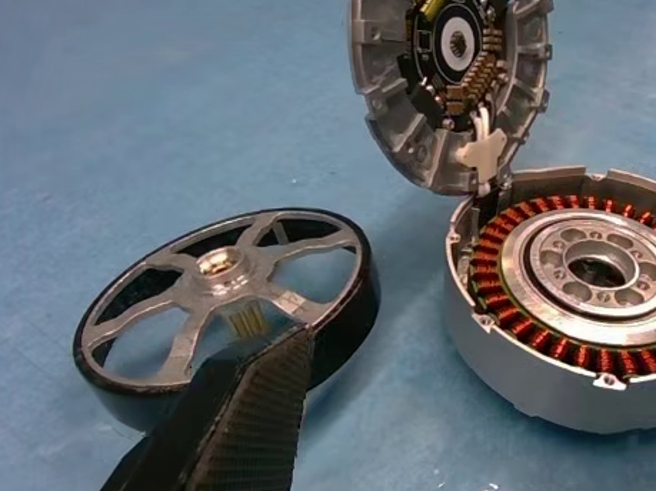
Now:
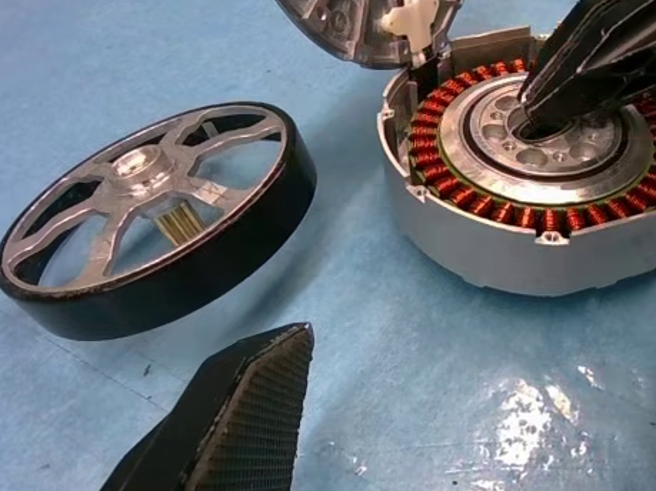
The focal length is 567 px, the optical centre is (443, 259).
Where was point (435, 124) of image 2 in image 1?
[496, 251]
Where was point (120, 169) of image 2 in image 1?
[202, 265]
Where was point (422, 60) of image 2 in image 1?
[487, 190]
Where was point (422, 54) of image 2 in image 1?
[487, 184]
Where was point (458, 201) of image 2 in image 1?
[517, 333]
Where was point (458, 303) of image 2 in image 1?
[503, 426]
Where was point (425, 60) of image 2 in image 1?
[489, 190]
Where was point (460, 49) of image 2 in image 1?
[520, 181]
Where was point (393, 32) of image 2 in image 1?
[465, 163]
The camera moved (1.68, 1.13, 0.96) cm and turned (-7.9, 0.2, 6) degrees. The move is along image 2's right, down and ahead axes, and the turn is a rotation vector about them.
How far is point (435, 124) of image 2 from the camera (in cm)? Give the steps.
In image 1: (496, 251)
Lens distortion: small
Corrected for the turn = (496, 251) rotated by (7.9, -0.2, -6) degrees = (489, 167)
Disparity in x = 489 - 435 = 54 px
Pixels from centre = 489 - 443 = 46 px
Depth = (focal length × move right - pixels from centre × move ahead) / disparity = (567 × 1.68 - 46 × 0.96) / 54 = (952.56 - 44.16) / 54 = 908.4 / 54 = 16.8 cm
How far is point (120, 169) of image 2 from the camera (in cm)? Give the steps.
In image 1: (202, 265)
Lens distortion: small
Corrected for the turn = (202, 265) rotated by (7.9, -0.2, -6) degrees = (196, 212)
Disparity in x = 196 - 120 = 76 px
Pixels from centre = 196 - 443 = -247 px
Depth = (focal length × move right - pixels from centre × move ahead) / disparity = (567 × 1.68 - (-247) × 0.96) / 76 = (952.56 - (-237.12)) / 76 = 1189.68 / 76 = 15.7 cm
